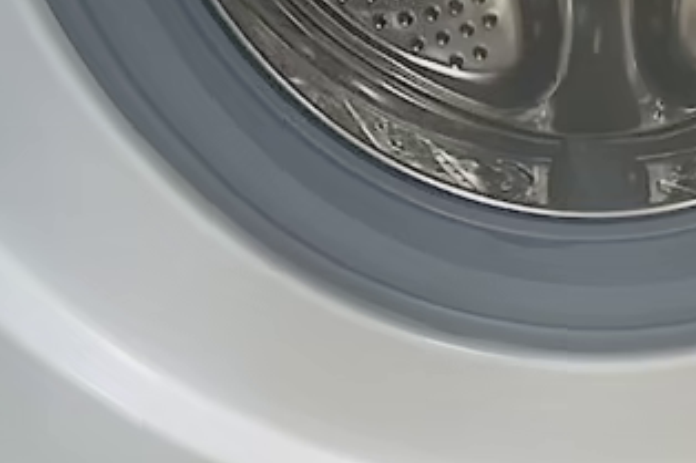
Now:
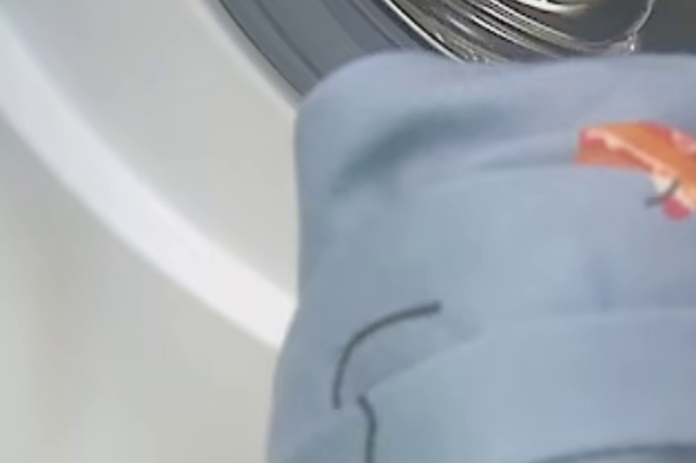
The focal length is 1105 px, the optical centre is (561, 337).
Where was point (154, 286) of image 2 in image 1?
[39, 379]
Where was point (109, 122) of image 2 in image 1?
out of view
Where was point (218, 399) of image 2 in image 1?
out of view
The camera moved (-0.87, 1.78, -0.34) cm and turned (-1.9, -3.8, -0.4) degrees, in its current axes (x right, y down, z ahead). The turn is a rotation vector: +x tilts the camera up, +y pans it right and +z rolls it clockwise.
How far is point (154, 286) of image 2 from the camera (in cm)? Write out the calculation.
In image 1: (39, 379)
Lens distortion: small
Corrected for the turn = (39, 379) rotated by (1.9, 3.8, 0.4) degrees = (126, 338)
Shift in y = 338 - 286 = 52 px
Pixels from centre = 338 - 337 = 1 px
Depth = (focal length * move down - pixels from centre * move ahead) / shift = (1105 * 1.78 - 1 * (-0.34)) / 52 = (1966.9 - (-0.34)) / 52 = 1967.24 / 52 = 37.8 cm
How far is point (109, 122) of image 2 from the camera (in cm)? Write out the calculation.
In image 1: out of view, so can't triangulate
Depth by eye: about 35.7 cm
